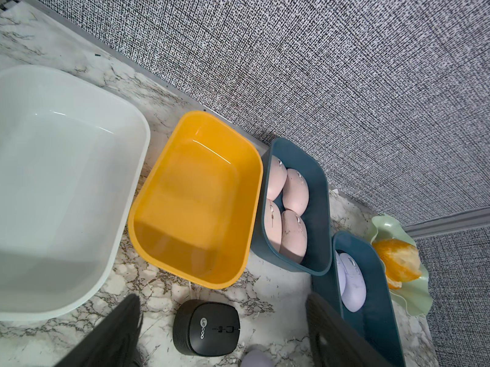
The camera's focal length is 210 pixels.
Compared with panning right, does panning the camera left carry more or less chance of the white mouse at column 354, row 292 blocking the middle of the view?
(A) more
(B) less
B
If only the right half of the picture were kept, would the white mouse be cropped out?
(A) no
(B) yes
A
